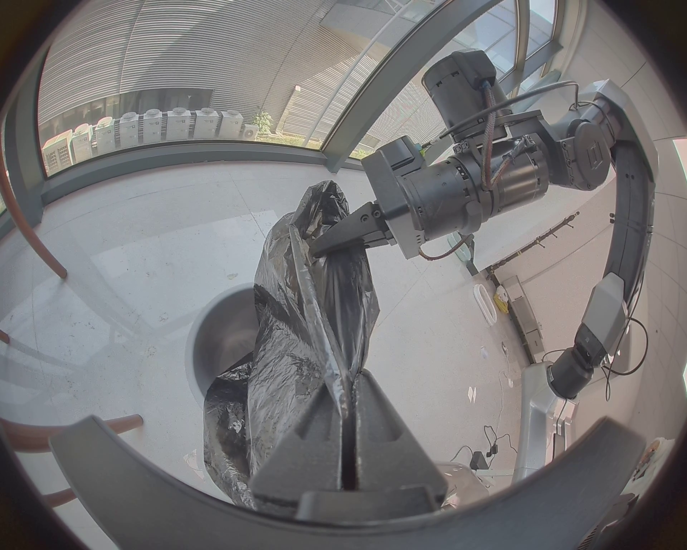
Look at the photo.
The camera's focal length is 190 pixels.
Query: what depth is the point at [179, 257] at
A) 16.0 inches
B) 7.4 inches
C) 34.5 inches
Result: A
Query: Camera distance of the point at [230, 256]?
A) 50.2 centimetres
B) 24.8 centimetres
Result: A
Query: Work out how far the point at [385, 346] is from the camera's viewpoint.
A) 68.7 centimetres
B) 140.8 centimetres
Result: A
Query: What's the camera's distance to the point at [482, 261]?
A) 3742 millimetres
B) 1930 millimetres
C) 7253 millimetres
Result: B
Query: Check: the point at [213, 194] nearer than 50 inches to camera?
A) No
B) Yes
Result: B
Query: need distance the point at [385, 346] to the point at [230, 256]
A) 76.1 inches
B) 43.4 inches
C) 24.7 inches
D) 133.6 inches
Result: C
